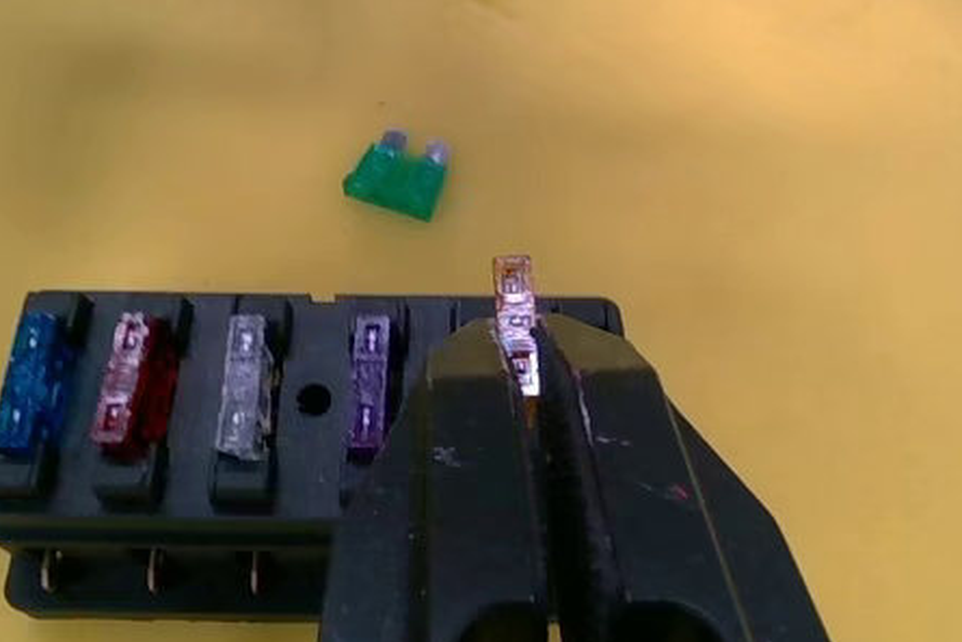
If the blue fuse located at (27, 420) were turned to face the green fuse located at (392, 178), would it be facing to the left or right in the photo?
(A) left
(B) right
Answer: (B) right
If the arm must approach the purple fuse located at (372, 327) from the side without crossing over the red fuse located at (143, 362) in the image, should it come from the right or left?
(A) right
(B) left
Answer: (A) right
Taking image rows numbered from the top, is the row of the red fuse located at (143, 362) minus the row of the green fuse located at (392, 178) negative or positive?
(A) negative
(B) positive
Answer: (B) positive
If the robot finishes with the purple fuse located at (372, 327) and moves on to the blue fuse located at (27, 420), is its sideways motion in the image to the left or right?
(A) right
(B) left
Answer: (B) left
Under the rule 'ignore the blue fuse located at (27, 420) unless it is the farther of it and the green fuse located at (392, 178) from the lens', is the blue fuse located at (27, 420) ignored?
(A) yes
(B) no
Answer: (A) yes
